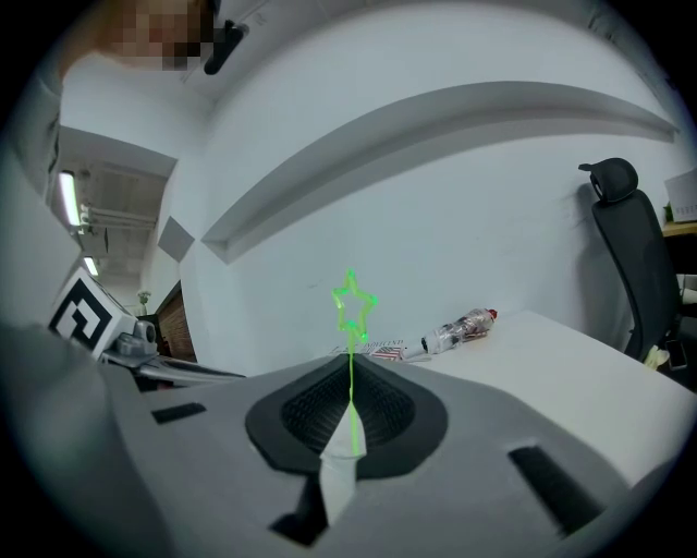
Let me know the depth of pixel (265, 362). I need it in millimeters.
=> approx. 780 millimeters
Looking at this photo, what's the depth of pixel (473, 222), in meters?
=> approx. 0.444 meters
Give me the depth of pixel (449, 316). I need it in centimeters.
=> approx. 47.3 centimeters
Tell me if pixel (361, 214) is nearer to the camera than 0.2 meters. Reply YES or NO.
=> NO
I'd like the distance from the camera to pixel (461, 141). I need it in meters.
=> approx. 0.439 meters
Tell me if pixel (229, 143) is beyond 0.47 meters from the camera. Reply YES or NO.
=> YES
